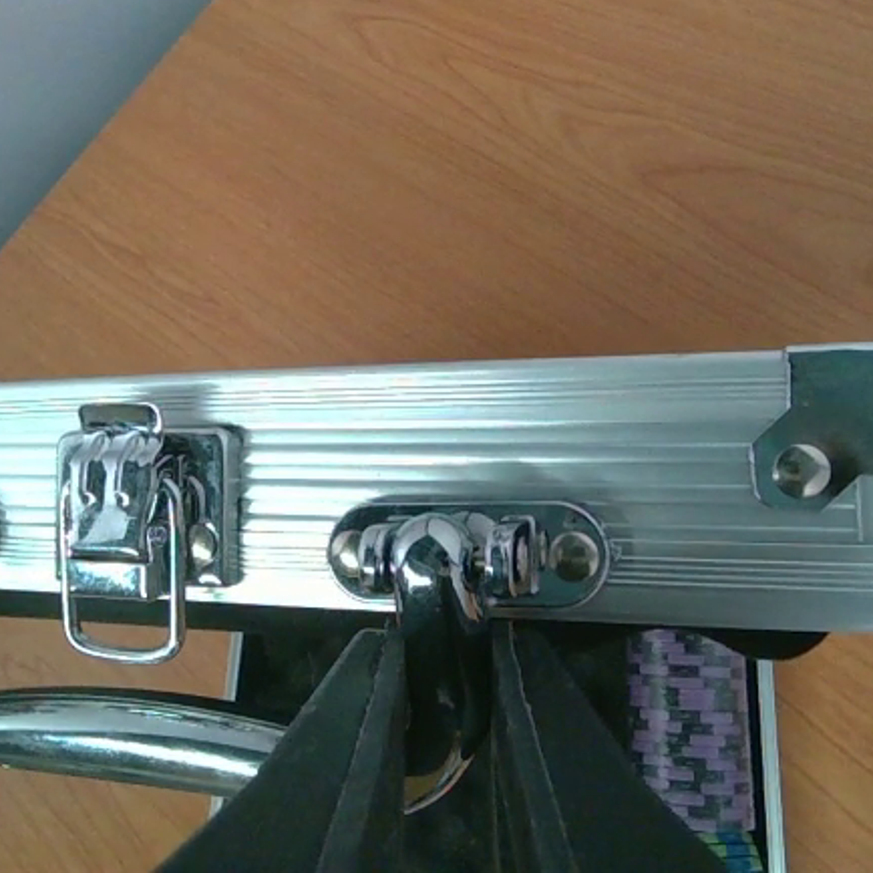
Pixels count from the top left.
Lining the jaws up with the chrome handle at (103, 733) requires a translation of 5 cm left and 2 cm down.
The camera sees the chrome handle at (103, 733) at a depth of 11 cm.
